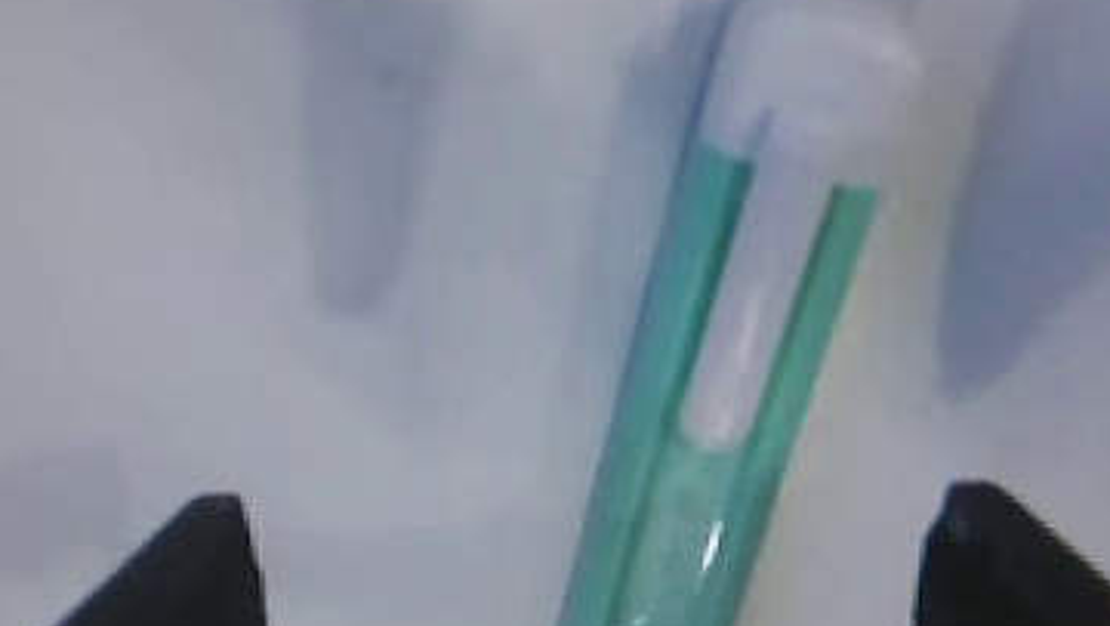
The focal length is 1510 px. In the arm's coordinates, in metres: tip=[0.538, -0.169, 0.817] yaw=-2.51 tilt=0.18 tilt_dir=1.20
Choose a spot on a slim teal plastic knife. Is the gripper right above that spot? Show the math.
Slim teal plastic knife: pixel (679, 615)
Where the gripper would land: (596, 435)
Gap right in the picture ≈ 0.009 m
Gap up in the picture ≈ -0.016 m
Picture right, in the arm's axes = (cos(yaw), sin(yaw)) = (cos(-2.51), sin(-2.51)) = (-0.807, -0.590)
Picture up, in the arm's axes = (-sin(yaw), cos(yaw)) = (0.590, -0.807)
Move = gap right * picture right + gap up * picture up = 0.009 * (-0.807, -0.590) + (-0.016) * (0.590, -0.807) = (-0.017, 0.008) m
Goal = tip + move = (0.538, -0.169) + (-0.017, 0.008) = (0.521, -0.161) m
Distance to move = sqrt((-0.017)^2 + 0.008^2) = 0.019 m
Lined up (within 0.02 m)? 0.019 < 0.02, so yes
